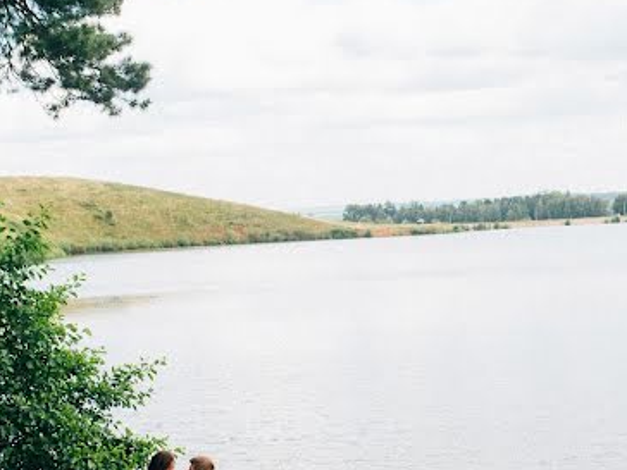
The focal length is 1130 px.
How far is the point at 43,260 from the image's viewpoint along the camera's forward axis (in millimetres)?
14801

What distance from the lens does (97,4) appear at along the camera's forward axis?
1601cm

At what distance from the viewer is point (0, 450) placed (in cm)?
1419

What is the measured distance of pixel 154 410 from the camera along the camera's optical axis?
37496 millimetres

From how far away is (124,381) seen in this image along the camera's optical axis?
580 inches

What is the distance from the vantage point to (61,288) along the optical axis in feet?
48.5

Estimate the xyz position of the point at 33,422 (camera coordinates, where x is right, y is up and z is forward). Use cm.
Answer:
(-325, -220, 1385)

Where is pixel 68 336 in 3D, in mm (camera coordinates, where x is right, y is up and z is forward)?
(-3128, -1309, 15148)

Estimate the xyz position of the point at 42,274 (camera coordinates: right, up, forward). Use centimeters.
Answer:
(-331, -48, 1451)

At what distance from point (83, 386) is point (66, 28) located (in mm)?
4905

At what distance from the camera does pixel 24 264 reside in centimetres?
1463

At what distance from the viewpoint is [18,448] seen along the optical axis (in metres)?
14.0

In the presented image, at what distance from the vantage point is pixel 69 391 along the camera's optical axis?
47.4 feet
